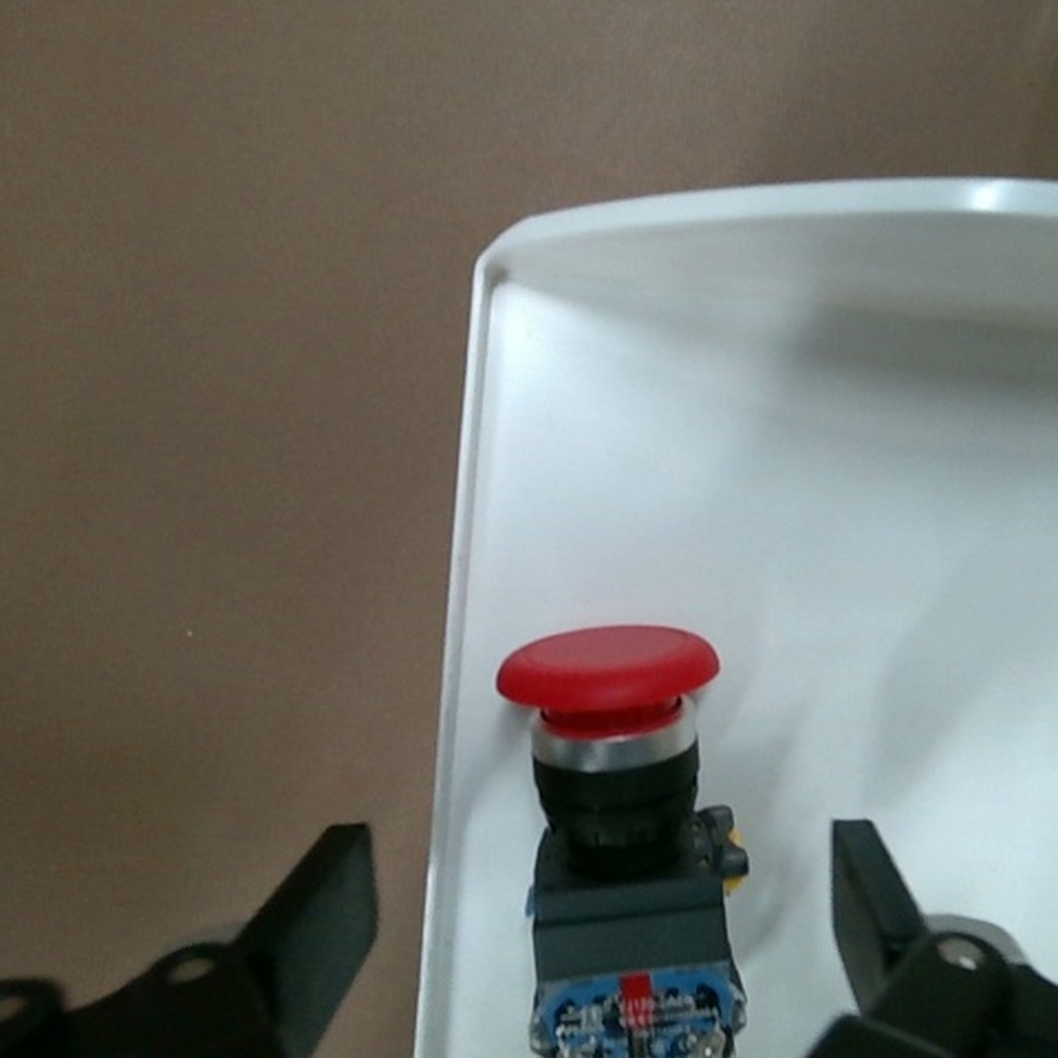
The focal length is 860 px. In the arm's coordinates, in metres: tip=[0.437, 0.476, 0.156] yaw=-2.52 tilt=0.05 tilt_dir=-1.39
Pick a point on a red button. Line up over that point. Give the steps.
Red button: pixel (611, 759)
Where the gripper would land: (601, 843)
Error right in the picture ≈ 0.003 m
Error up in the picture ≈ 0.025 m
Picture right, in the arm's axes = (cos(yaw), sin(yaw)) = (cos(-2.52), sin(-2.52)) = (-0.813, -0.582)
Picture up, in the arm's axes = (-sin(yaw), cos(yaw)) = (0.582, -0.813)
Move = error right · picture right + error up · picture up = 0.003 · (-0.813, -0.582) + 0.025 · (0.582, -0.813) = (0.012, -0.022) m
Goal = tip + move = (0.437, 0.476) + (0.012, -0.022) = (0.449, 0.454) m
Distance to move = √(0.012² + (-0.022)²) = 0.025 m
Lined up already (within 0.02 m)? 0.025 ≥ 0.02, so no
